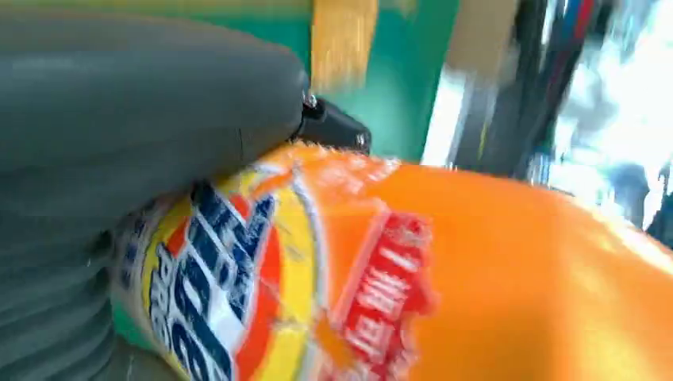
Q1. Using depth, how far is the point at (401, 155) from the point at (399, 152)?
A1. 0.6 in

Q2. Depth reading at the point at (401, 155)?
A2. 28.3 in

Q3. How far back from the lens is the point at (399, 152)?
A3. 27.7 in

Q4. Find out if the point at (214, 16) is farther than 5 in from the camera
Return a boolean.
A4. true

